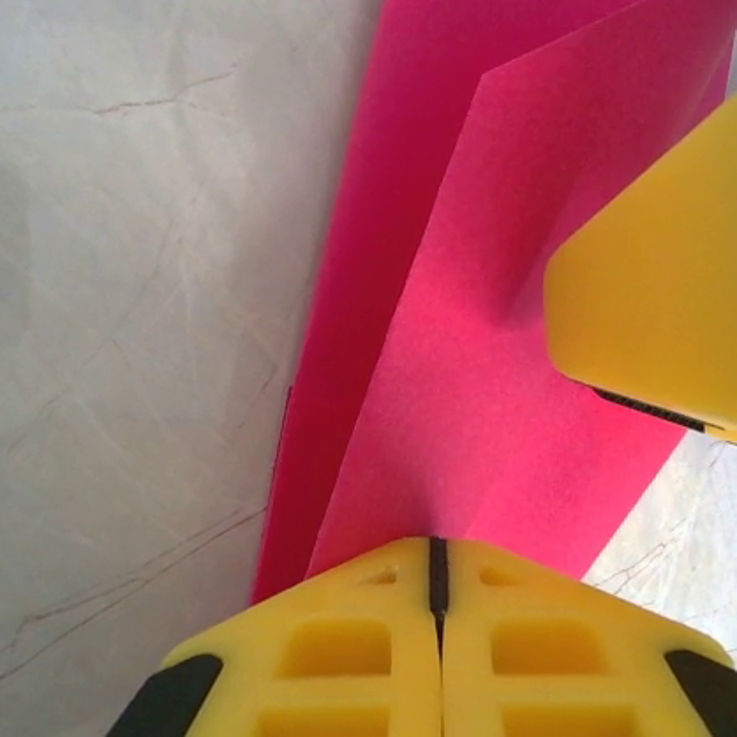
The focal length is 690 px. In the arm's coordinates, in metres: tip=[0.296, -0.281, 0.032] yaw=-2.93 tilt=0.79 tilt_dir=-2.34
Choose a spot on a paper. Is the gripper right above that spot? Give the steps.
Paper: at (552, 48)
Where the gripper would land: (376, 547)
Error right in the picture ≈ 0.027 m
Error up in the picture ≈ 0.077 m
Picture right, in the arm's axes = (cos(yaw), sin(yaw)) = (cos(-2.93), sin(-2.93)) = (-0.978, -0.210)
Picture up, in the arm's axes = (-sin(yaw), cos(yaw)) = (0.210, -0.978)
Move = error right × picture right + error up × picture up = 0.027 × (-0.978, -0.210) + 0.077 × (0.210, -0.978) = (-0.010, -0.081) m
Target = tip + move = (0.296, -0.281) + (-0.010, -0.081) = (0.286, -0.362) m
Distance to move = √((-0.010)² + (-0.081)²) = 0.082 m
Lined up (within 0.02 m)? 0.082 ≥ 0.02, so no
